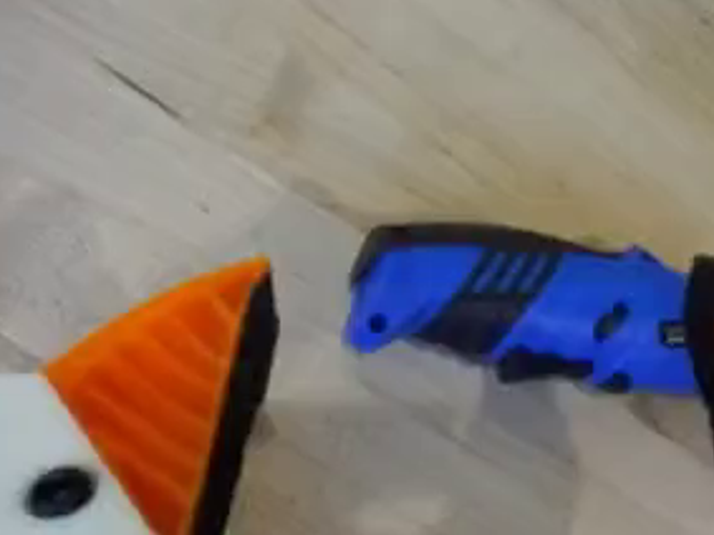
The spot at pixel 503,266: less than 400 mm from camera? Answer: yes
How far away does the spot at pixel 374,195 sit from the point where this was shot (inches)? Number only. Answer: 13.3
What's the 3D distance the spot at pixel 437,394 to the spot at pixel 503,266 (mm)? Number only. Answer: 58
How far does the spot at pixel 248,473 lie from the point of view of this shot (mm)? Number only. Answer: 309
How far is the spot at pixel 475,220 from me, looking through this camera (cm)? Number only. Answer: 35.0
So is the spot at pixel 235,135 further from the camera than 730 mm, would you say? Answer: no
